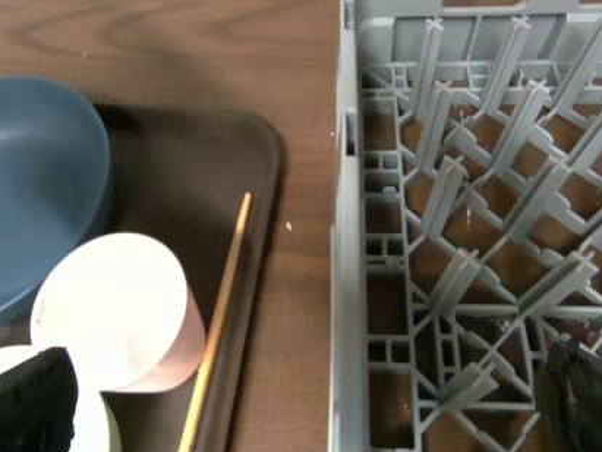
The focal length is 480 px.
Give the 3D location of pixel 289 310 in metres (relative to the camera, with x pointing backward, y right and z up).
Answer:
(-0.310, -0.008, -0.054)

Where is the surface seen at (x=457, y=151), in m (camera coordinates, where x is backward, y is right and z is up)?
(-0.347, 0.115, 0.054)

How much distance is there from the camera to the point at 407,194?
33.1cm

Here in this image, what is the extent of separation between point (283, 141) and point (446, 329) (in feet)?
0.607

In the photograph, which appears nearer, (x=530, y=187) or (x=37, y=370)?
(x=37, y=370)

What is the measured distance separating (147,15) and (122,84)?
90 millimetres

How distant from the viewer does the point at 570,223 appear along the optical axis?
31.1 cm

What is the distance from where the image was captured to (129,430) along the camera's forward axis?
0.920 feet

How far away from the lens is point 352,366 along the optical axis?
0.194m

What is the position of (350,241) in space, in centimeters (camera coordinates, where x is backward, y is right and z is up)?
(-22.0, 2.3, -0.7)

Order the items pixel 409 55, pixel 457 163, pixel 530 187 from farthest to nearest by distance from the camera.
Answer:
pixel 409 55 → pixel 530 187 → pixel 457 163

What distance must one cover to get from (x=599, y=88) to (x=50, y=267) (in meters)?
0.420

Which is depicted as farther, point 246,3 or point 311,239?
point 246,3

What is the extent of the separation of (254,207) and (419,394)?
0.541 feet

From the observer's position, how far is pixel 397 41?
365 millimetres

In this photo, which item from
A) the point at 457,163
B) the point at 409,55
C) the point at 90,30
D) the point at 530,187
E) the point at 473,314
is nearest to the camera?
the point at 457,163

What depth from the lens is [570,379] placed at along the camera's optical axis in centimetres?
8.2

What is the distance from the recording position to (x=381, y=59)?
0.374 m

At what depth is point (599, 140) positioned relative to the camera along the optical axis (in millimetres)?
299

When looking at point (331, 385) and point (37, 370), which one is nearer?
point (37, 370)

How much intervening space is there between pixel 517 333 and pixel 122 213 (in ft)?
0.912

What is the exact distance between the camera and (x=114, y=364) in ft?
0.705

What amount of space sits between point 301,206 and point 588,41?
22.4cm
